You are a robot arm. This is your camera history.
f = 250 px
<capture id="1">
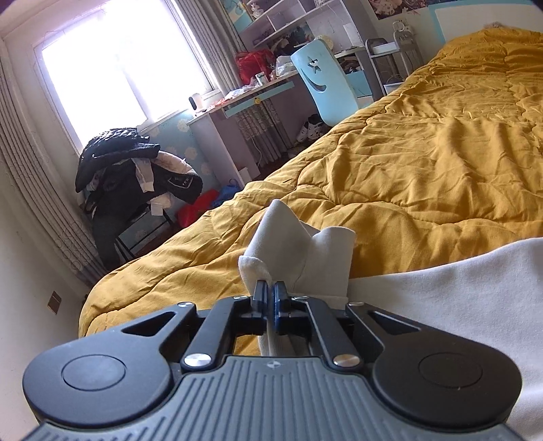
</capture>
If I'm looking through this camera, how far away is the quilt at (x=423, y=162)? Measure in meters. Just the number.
0.27
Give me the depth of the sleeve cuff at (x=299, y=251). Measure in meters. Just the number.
0.16
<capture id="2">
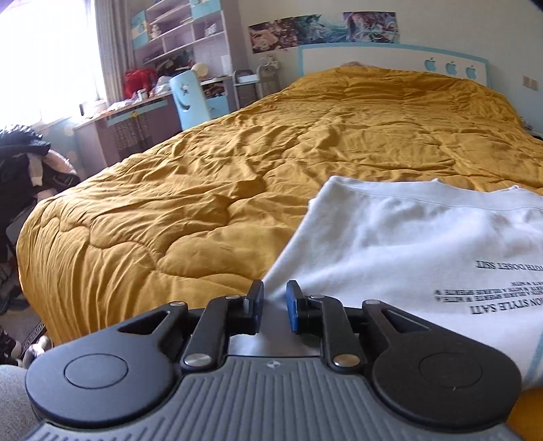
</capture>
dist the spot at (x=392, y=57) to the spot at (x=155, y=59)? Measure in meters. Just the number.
2.27
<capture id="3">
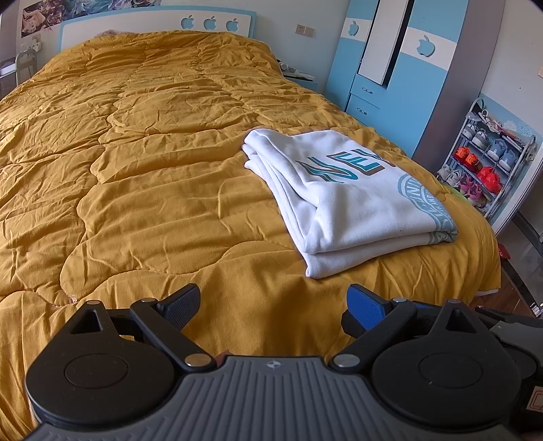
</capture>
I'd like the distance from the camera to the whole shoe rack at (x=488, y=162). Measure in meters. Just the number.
1.34
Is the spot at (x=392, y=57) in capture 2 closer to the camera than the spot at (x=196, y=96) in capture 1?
yep
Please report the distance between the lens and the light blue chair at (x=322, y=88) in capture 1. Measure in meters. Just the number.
0.97
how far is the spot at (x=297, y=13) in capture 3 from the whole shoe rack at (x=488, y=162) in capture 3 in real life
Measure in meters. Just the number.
1.91
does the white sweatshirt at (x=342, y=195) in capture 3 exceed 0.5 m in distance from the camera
nope
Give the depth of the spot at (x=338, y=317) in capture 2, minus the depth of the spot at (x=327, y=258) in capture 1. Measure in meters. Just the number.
-0.07
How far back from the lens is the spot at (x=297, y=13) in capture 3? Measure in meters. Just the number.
1.55
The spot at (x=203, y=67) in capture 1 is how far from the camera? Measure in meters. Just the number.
1.98
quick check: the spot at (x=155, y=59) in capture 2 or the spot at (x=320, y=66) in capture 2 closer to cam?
spot at (x=320, y=66) in capture 2
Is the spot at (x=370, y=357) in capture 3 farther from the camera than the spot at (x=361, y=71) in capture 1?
nope
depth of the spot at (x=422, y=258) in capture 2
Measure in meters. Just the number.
0.18
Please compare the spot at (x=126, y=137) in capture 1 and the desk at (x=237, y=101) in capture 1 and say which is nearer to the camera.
spot at (x=126, y=137) in capture 1
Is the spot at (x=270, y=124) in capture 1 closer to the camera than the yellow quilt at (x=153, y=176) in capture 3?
nope
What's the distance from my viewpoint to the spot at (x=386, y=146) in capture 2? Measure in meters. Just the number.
0.49
